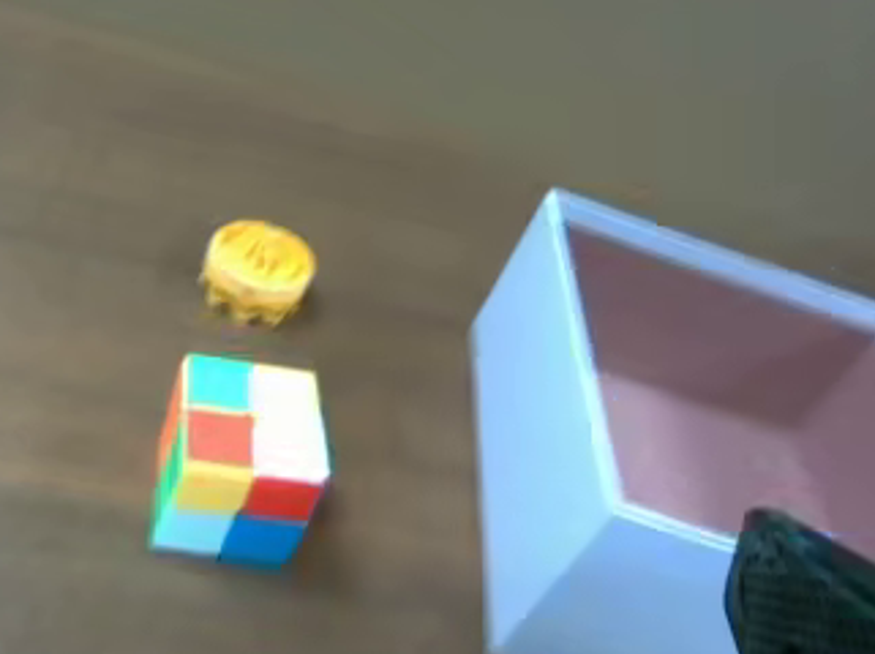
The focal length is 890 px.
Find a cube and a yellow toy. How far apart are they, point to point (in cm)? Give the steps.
Cube: pixel (243, 461), depth ≈ 28.9 cm
Yellow toy: pixel (257, 271), depth ≈ 41.4 cm
Offset in the image plane ≈ 5.8 cm
Depth offset = 41.4 − 28.9 = 12.5 cm
Total distance = √(offset in the image plane² + depth offset²) = √(5.8² + 12.5²) = 13.8 cm
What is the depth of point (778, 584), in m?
0.09
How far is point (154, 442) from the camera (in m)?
0.35
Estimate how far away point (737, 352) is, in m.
0.46
